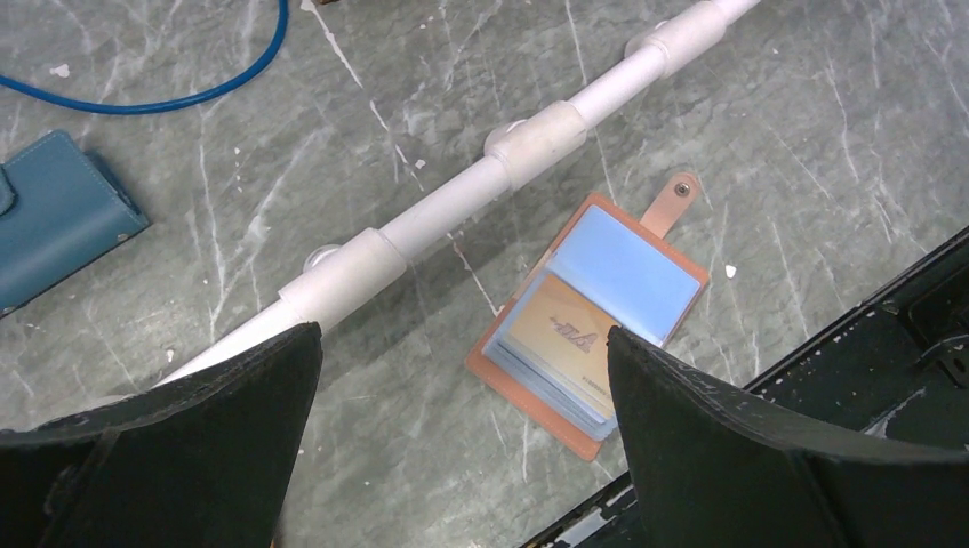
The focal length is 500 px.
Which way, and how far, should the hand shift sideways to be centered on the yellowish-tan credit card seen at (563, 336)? Best guess: 57 mm right.
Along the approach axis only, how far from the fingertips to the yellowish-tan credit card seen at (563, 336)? Roughly 92 mm ahead of the tips.
